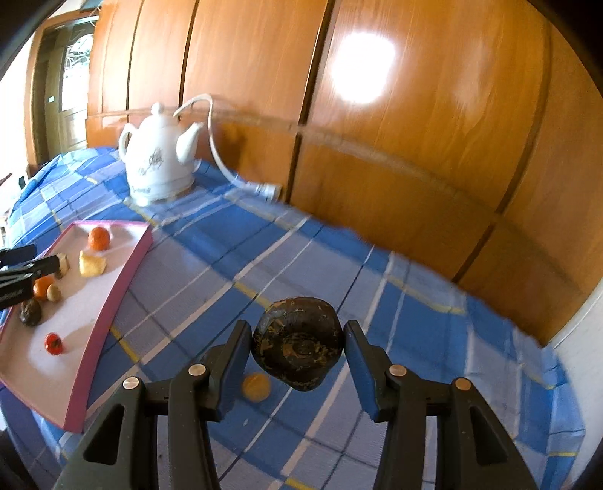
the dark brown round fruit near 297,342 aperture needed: 4.6 cm.
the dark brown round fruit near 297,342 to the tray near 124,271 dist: 24.1 cm.
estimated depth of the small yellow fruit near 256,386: 18.3 cm.
